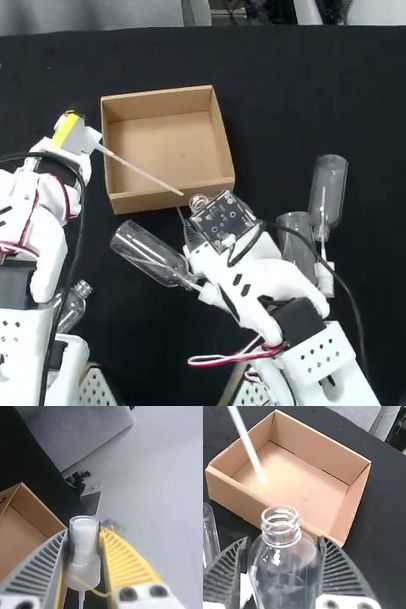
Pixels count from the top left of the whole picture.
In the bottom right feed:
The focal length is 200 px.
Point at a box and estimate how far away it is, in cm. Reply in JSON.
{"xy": [301, 480], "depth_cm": 29.7}
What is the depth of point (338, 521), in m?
0.254
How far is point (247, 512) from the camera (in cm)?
22.7
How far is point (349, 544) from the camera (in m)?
0.260
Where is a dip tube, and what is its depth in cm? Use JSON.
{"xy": [247, 444], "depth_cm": 26.2}
